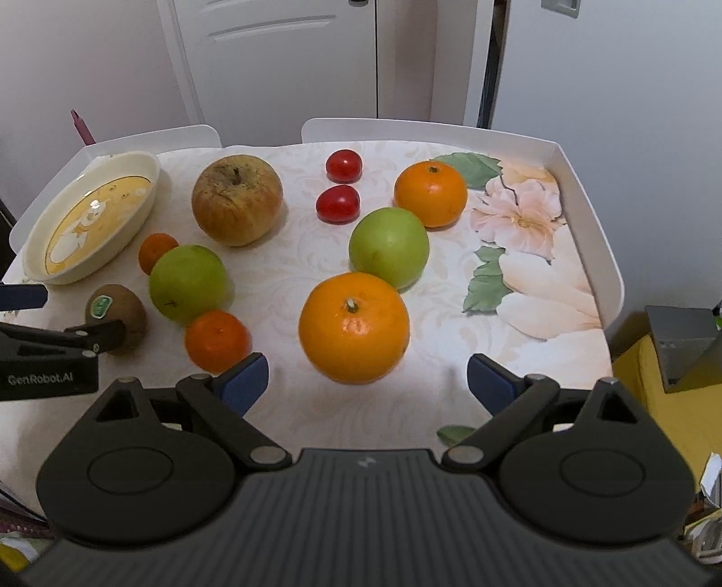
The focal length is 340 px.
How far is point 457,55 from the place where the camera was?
0.415 meters

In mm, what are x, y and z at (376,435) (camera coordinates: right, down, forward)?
(6, 85, 170)

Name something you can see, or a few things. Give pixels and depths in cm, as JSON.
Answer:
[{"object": "orange", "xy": [354, 328], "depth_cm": 16.1}]

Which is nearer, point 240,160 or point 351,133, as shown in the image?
point 240,160

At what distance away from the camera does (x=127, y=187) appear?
1.049ft

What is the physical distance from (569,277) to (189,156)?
0.419 metres

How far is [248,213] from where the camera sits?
22.2cm

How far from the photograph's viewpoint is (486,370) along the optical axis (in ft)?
0.384

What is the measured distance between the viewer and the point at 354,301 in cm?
16.6

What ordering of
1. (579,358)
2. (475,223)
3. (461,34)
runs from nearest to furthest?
1. (579,358)
2. (475,223)
3. (461,34)

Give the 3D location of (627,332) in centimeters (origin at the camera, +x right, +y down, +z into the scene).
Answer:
(69.2, 14.1, 68.6)

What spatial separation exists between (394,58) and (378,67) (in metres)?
0.068

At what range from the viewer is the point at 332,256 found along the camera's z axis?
25.0 centimetres

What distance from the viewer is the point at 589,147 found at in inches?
13.84

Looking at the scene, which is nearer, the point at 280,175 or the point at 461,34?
the point at 280,175

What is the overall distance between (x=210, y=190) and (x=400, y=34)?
1023mm

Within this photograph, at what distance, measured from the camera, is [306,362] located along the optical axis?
198mm

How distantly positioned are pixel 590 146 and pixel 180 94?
1.441 m
